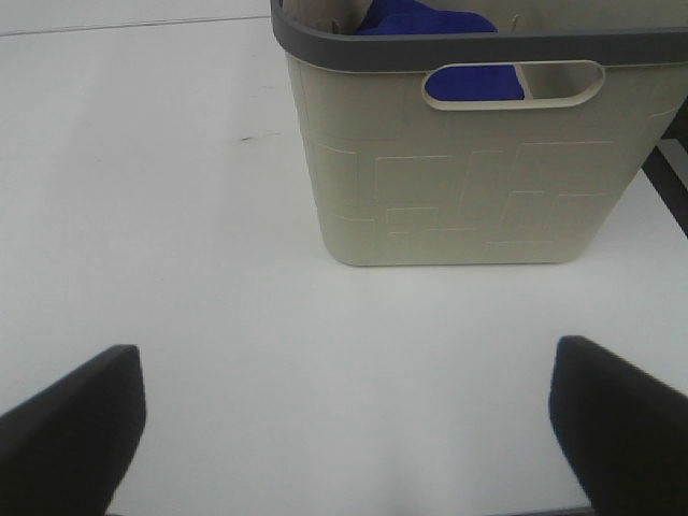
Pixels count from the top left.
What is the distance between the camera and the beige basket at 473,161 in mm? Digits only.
327
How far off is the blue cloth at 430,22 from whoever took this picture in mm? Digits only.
550
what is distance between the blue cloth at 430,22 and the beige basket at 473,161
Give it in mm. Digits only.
283
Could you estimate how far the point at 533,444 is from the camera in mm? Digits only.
344
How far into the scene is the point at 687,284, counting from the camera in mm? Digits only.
418
